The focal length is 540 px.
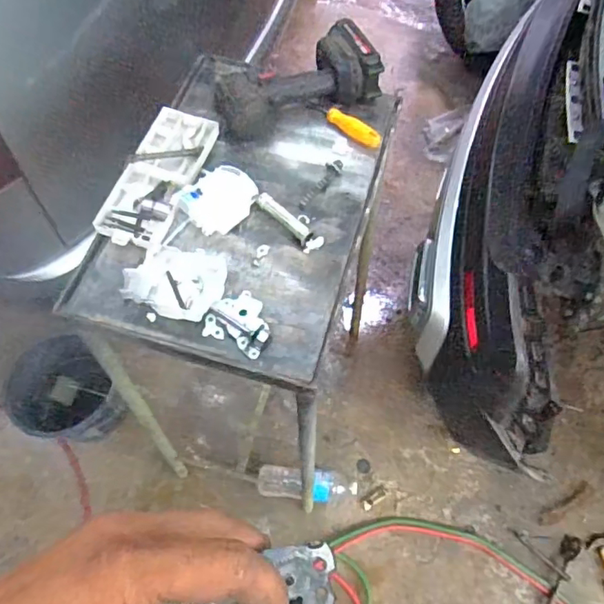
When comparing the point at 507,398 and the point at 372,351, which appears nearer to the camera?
the point at 507,398

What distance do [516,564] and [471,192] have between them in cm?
87.1

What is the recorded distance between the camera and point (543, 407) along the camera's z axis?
3.453 feet

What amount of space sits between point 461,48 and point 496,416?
4.521ft

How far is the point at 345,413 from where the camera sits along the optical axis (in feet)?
4.690

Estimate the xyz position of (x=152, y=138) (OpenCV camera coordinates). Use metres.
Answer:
(-0.209, -0.229, 0.754)

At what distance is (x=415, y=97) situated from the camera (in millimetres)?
1963

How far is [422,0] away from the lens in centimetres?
234.1

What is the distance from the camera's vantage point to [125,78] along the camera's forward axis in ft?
3.872

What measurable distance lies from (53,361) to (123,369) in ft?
0.572

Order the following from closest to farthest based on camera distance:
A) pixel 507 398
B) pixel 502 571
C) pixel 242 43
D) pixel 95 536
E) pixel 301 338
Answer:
pixel 95 536 → pixel 301 338 → pixel 507 398 → pixel 502 571 → pixel 242 43

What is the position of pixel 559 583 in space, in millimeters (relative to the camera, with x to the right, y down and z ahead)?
(600, 656, 1256)

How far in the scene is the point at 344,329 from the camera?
5.068ft

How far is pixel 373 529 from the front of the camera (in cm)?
130.4

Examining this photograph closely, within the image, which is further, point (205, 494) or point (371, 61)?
point (205, 494)

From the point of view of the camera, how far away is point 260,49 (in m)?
1.630

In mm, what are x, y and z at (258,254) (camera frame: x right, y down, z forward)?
(-54, -60, 681)

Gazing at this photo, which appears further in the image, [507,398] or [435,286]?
[435,286]

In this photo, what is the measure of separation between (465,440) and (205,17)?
1.221 meters

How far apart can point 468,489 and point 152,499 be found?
78.5 cm

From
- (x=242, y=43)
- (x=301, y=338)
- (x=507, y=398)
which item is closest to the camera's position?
(x=301, y=338)

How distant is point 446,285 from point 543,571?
0.710m

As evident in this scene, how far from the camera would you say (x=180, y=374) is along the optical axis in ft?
4.600
